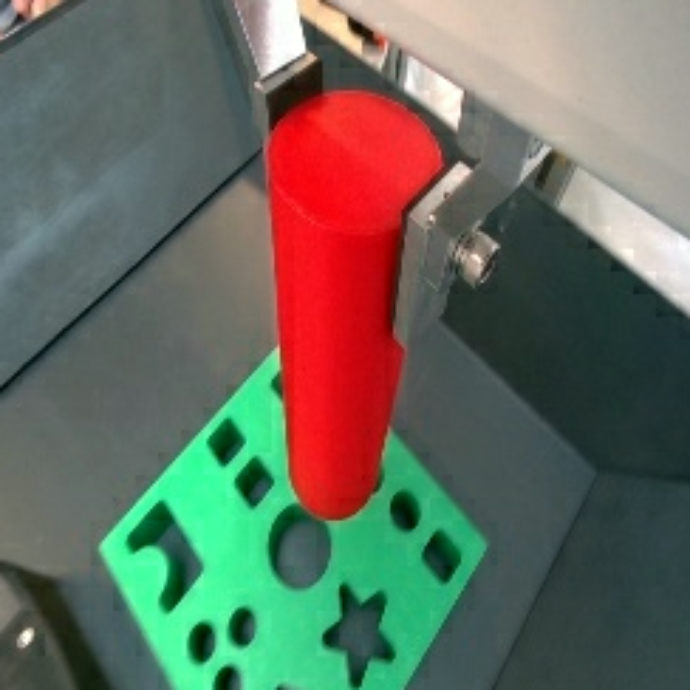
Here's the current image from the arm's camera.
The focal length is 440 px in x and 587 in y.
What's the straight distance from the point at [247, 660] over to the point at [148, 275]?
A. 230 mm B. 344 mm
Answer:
B.
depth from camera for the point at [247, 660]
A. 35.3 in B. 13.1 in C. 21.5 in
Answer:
B.
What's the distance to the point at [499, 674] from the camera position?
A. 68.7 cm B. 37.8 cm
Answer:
B.
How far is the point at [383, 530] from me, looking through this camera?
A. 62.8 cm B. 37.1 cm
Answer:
B.
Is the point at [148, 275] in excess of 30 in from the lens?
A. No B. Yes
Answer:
A.
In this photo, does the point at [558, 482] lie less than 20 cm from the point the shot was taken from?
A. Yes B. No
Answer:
B.
